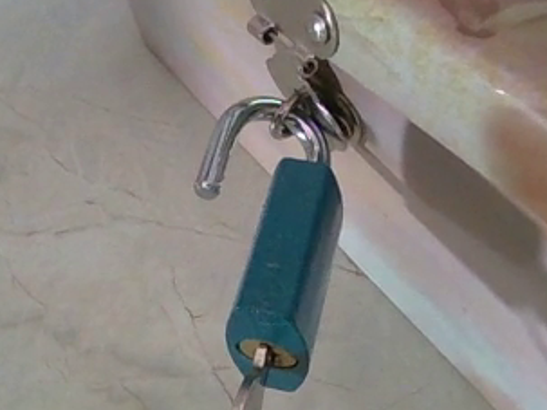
nearest to cam (the tin box near (528, 203)|the surface at (17, 138)): The tin box near (528, 203)
the surface at (389, 51) camera depth: 9.4 centimetres
camera depth of the surface at (40, 385): 16.0 centimetres
larger camera distance the surface at (224, 76) or the surface at (491, 197): The surface at (224, 76)
the surface at (484, 76) distance to camera: 8.2 centimetres
line length the tin box near (528, 203) to the surface at (40, 385): 12.0 centimetres
the surface at (51, 407) observed depth: 15.6 centimetres
